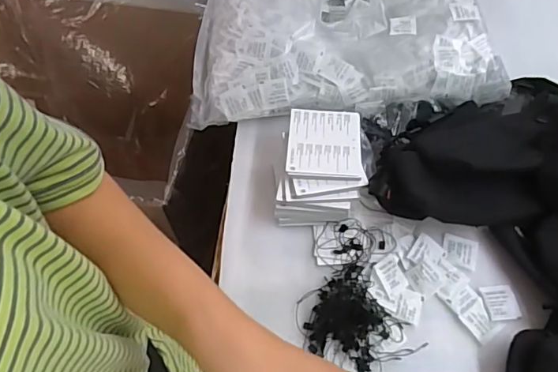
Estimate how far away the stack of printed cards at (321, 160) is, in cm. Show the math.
Opposite edges: (314, 110), (314, 226)
True span: about 15.0 cm
Apparent span = 226 - 110 = 116 px
Focal length: about 480 px
Distance = focal length * true span / apparent span = 480 * 15.0 / 116 = 62.1 cm
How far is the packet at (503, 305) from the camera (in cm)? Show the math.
Opposite edges: (494, 285), (509, 321)
True span: about 4.6 cm
Apparent span = sqrt((509 - 494)^2 + (321 - 285)^2) = 39 px
Distance = focal length * true span / apparent span = 480 * 4.6 / 39 = 56.6 cm
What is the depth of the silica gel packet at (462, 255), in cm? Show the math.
Opposite edges: (442, 246), (477, 256)
True span: about 4.6 cm
Apparent span = sqrt((477 - 442)^2 + (256 - 246)^2) = 36 px
Distance = focal length * true span / apparent span = 480 * 4.6 / 36 = 61.3 cm
